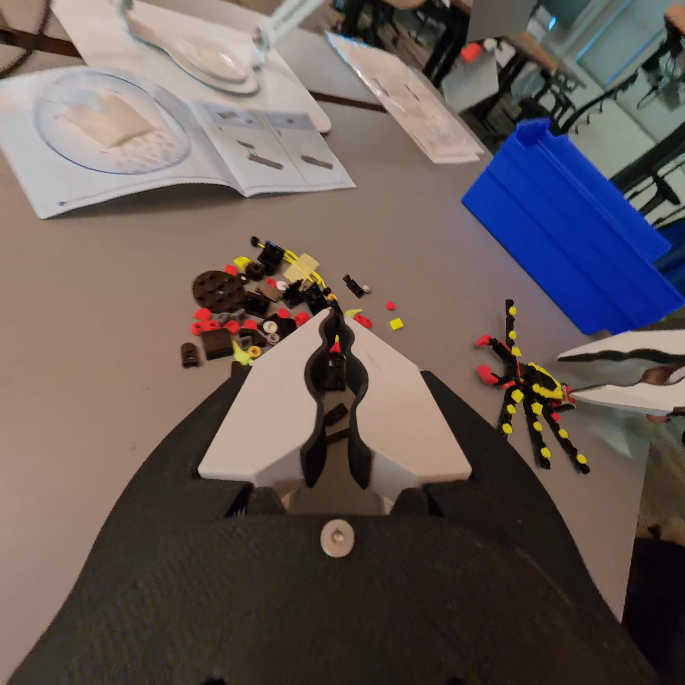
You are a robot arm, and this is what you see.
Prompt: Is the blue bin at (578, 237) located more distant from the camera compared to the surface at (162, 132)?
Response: yes

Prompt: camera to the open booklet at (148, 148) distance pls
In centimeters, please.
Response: 19.0

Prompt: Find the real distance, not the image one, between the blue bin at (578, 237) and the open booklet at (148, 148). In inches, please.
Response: 17.7

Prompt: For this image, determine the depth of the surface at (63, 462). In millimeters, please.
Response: 123

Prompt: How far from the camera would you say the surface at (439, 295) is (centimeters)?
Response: 29.9

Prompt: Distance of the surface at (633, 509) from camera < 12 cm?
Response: no

